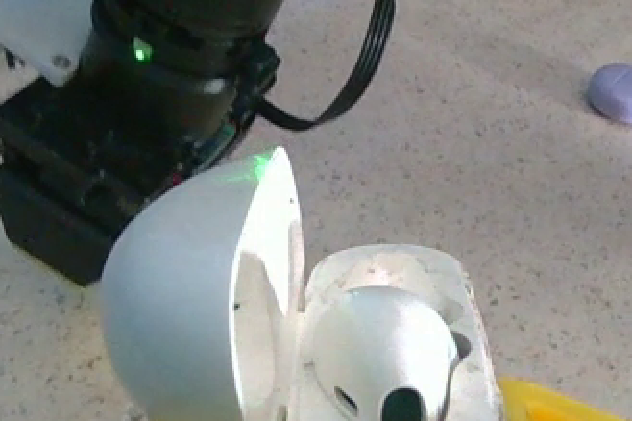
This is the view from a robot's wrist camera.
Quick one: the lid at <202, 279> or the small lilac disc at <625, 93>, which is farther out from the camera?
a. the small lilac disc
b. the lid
a. the small lilac disc
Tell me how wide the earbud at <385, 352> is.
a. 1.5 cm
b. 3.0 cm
a. 1.5 cm
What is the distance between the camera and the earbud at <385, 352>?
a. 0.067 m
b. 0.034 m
a. 0.067 m
